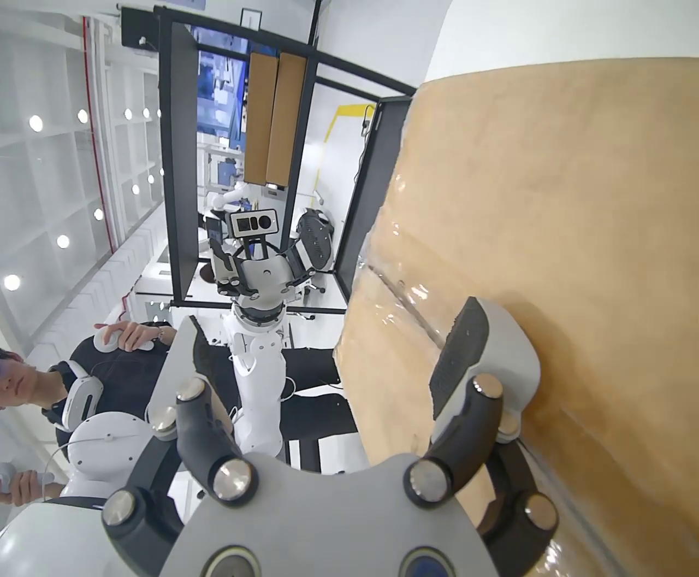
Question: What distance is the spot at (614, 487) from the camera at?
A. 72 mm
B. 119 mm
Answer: A

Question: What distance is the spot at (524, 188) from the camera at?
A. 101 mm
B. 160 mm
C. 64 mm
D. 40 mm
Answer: A

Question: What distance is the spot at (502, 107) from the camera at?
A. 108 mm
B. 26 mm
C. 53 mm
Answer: A

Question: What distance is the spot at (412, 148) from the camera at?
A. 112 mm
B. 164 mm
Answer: B

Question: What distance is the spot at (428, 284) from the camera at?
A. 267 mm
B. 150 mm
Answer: B

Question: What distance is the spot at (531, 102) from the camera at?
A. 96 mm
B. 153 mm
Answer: A

